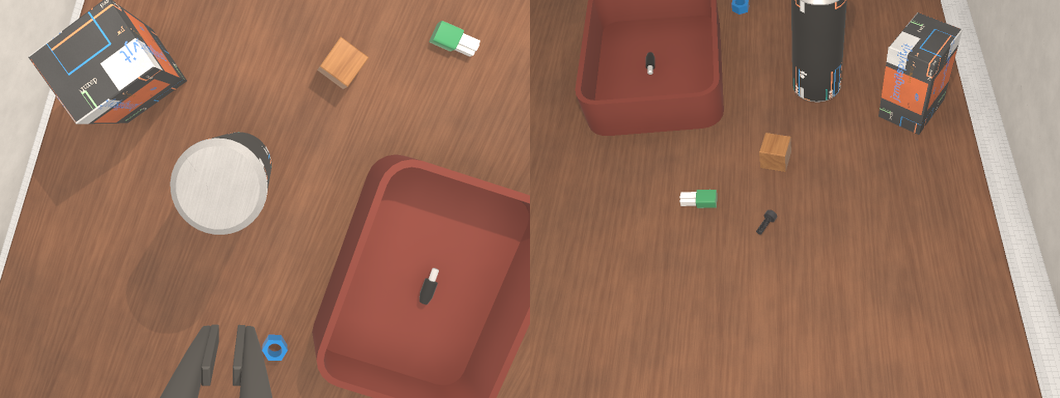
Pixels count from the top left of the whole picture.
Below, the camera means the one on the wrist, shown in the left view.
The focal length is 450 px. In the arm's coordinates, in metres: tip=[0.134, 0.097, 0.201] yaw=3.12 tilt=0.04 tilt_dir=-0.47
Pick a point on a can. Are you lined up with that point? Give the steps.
Can: pixel (222, 182)
Going straight down, the gripper lands at: (261, 194)
Gap right in the picture ≈ -0.016 m
Gap up in the picture ≈ 0.029 m
Picture right, in the arm's axes = (cos(yaw), sin(yaw)) = (cos(3.12), sin(3.12)) = (-1.000, 0.022)
Picture up, in the arm's axes = (-sin(yaw), cos(yaw)) = (-0.022, -1.000)
Move = gap right × picture right + gap up × picture up = -0.016 × (-1.000, 0.022) + 0.029 × (-0.022, -1.000) = (0.015, -0.029) m
New position = tip + move = (0.134, 0.097) + (0.015, -0.029) = (0.149, 0.068) m
Distance to move = √(0.015² + (-0.029)²) = 0.033 m
Lined up (within 0.02 m)? 0.033 ≥ 0.02, so no
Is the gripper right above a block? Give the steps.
Block: pixel (342, 63)
Going straight down, the gripper lands at: (261, 194)
Gap right in the picture ≈ 0.060 m
Gap up in the picture ≈ 0.103 m
Picture right, in the arm's axes = (cos(yaw), sin(yaw)) = (cos(3.12), sin(3.12)) = (-1.000, 0.022)
Picture up, in the arm's axes = (-sin(yaw), cos(yaw)) = (-0.022, -1.000)
Move = gap right × picture right + gap up × picture up = 0.060 × (-1.000, 0.022) + 0.103 × (-0.022, -1.000) = (-0.062, -0.102) m
New position = tip + move = (0.134, 0.097) + (-0.062, -0.102) = (0.072, -0.005) m
Distance to move = √((-0.062)² + (-0.102)²) = 0.119 m
Lined up (within 0.02 m)? 0.119 ≥ 0.02, so no
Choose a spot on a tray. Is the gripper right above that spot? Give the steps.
Tray: pixel (395, 271)
Going straight down, the gripper lands at: (261, 194)
Gap right in the picture ≈ 0.113 m
Gap up in the picture ≈ -0.063 m
Picture right, in the arm's axes = (cos(yaw), sin(yaw)) = (cos(3.12), sin(3.12)) = (-1.000, 0.022)
Picture up, in the arm's axes = (-sin(yaw), cos(yaw)) = (-0.022, -1.000)
Move = gap right × picture right + gap up × picture up = 0.113 × (-1.000, 0.022) + (-0.063) × (-0.022, -1.000) = (-0.112, 0.065) m
New position = tip + move = (0.134, 0.097) + (-0.112, 0.065) = (0.022, 0.162) m
Distance to move = √((-0.112)² + 0.065²) = 0.129 m
Lined up (within 0.02 m)? 0.129 ≥ 0.02, so no
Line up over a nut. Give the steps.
Nut: pixel (272, 353)
Going straight down, the gripper lands at: (261, 194)
Gap right in the picture ≈ 0.010 m
Gap up in the picture ≈ -0.140 m
Picture right, in the arm's axes = (cos(yaw), sin(yaw)) = (cos(3.12), sin(3.12)) = (-1.000, 0.022)
Picture up, in the arm's axes = (-sin(yaw), cos(yaw)) = (-0.022, -1.000)
Move = gap right × picture right + gap up × picture up = 0.010 × (-1.000, 0.022) + (-0.140) × (-0.022, -1.000) = (-0.007, 0.140) m
New position = tip + move = (0.134, 0.097) + (-0.007, 0.140) = (0.127, 0.237) m
Distance to move = √((-0.007)² + 0.140²) = 0.140 m
Lined up to begin with (within 0.02 m)? 0.140 ≥ 0.02, so no
